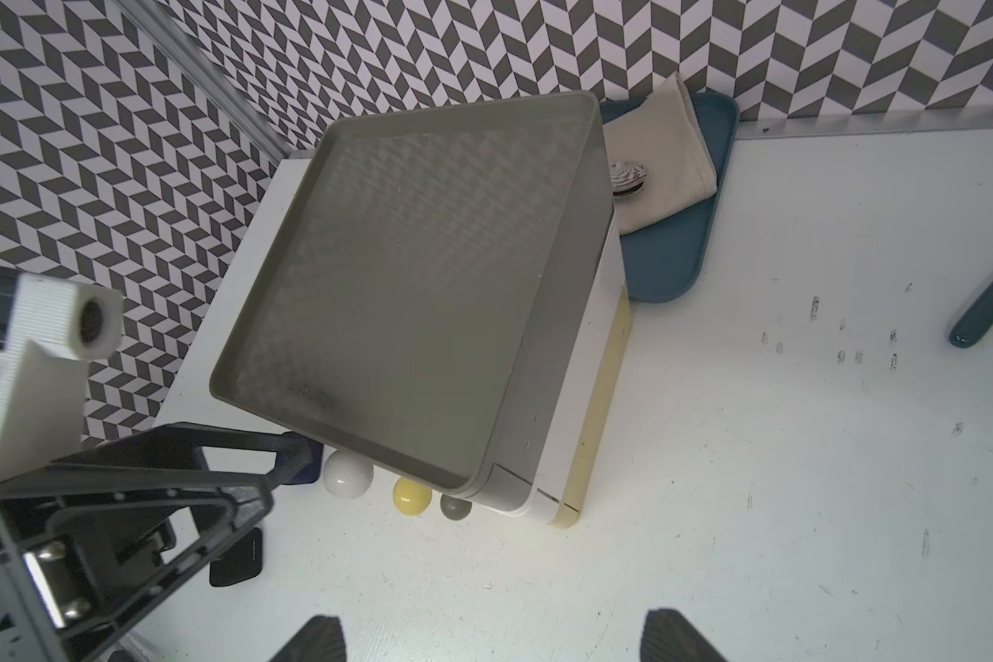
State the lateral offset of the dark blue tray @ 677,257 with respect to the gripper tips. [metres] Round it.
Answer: right: 0.19
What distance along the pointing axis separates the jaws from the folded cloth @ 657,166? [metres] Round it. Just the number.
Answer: 0.39
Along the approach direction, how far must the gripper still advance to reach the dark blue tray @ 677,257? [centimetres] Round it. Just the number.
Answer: 34
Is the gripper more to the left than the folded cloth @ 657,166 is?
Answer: Yes.
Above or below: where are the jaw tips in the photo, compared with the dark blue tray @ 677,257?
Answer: Below.
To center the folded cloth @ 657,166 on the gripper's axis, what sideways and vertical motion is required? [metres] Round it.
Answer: right: 0.18, then up: 0.09
